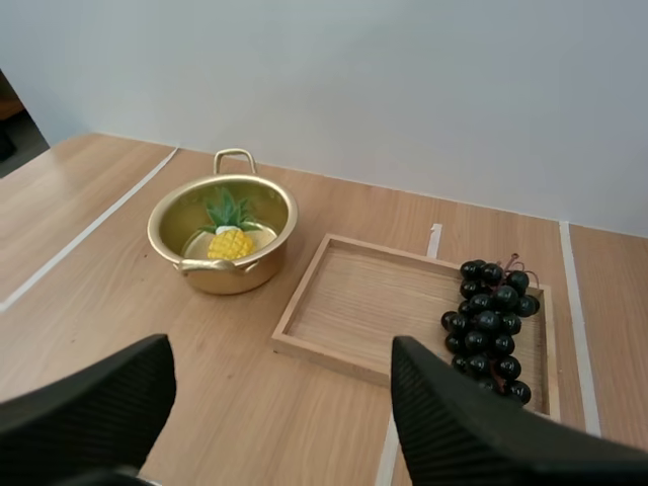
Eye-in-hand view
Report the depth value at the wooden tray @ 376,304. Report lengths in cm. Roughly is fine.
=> 43 cm
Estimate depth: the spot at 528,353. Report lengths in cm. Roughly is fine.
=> 38 cm
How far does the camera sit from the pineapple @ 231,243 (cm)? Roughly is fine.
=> 43 cm
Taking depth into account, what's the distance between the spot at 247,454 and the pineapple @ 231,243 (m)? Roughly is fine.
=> 0.21 m
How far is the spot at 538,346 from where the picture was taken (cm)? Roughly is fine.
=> 39 cm
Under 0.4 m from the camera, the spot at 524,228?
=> no
